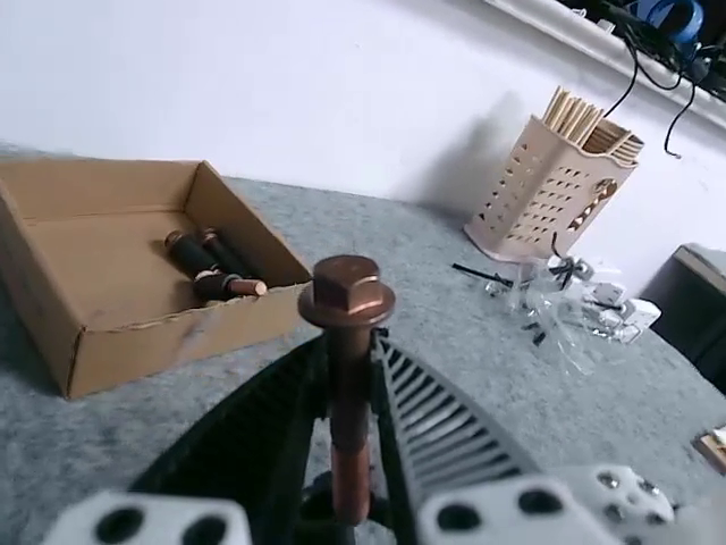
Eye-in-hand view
In the real scene, the spot at pixel column 165, row 102 and the spot at pixel column 19, row 151 are separated by 118 mm, point to point.
The spot at pixel column 252, row 93 and the spot at pixel column 235, row 256 differ in depth, and the closer of them is the spot at pixel column 235, row 256.
The Euclidean distance from the spot at pixel column 582, row 366 to the spot at pixel column 677, row 397 measures 124 mm.
As for the spot at pixel column 677, row 397 and the spot at pixel column 165, row 102, the farther away is the spot at pixel column 677, row 397.
The difference in camera distance, the spot at pixel column 582, row 366 minus the spot at pixel column 19, row 151, is 95 mm.
The distance of the spot at pixel column 252, row 93 from the spot at pixel column 235, row 256 is about 180 mm.
From the viewpoint of this photo, the spot at pixel column 157, row 76 is 425 mm away.
